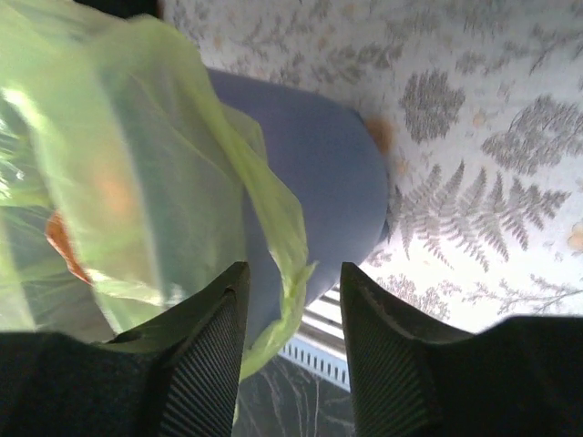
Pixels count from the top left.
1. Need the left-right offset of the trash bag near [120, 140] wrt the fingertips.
6.5 centimeters to the left
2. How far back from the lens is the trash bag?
13.2 centimeters
